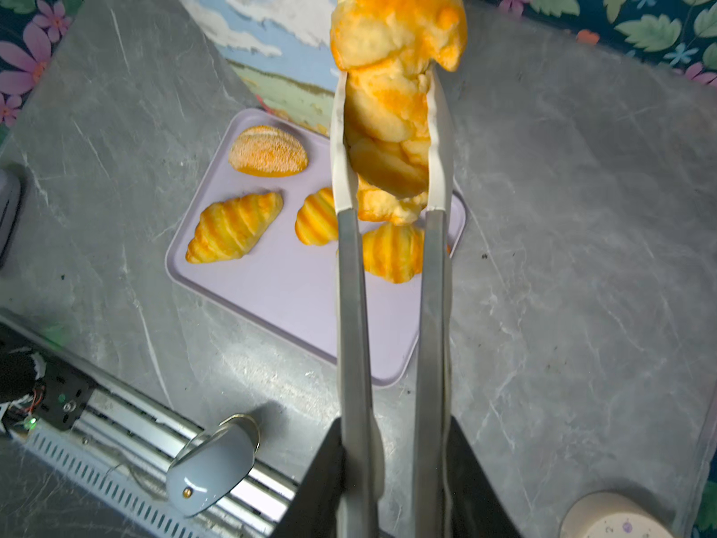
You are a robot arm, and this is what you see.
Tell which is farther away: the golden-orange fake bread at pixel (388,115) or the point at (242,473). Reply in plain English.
Of the golden-orange fake bread at pixel (388,115) and the point at (242,473), the one sitting further away is the point at (242,473).
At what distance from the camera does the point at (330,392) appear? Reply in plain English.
The distance between the camera and the point at (330,392) comes out to 16.8 inches.
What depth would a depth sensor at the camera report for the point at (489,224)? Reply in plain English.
The estimated depth of the point at (489,224) from the camera is 16.1 inches.
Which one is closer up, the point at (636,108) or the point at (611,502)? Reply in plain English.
Of the point at (636,108) and the point at (611,502), the one in front from the camera's view is the point at (611,502).
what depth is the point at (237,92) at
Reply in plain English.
The z-distance from the camera to the point at (237,92) is 19.6 inches.
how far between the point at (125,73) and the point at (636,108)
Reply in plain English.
distance from the point at (125,73) to the point at (636,108) is roughly 31.5 inches
